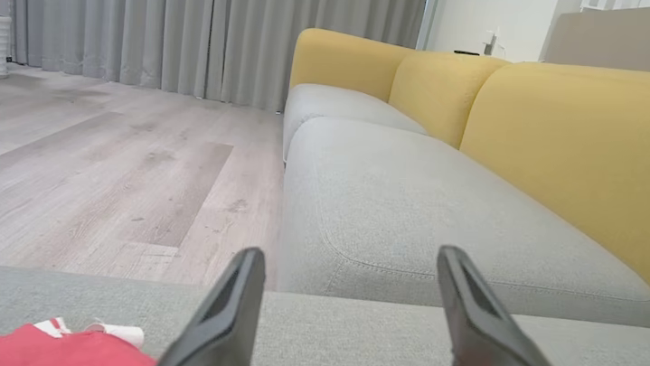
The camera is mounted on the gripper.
> Estimate the camera's range to point (161, 91). (in feet) Number only.
11.4
> Estimate the camera's range to point (343, 26). (in feet) Number only.
11.5
> Estimate the camera's range to point (551, 247). (in feet) Number only.
2.2
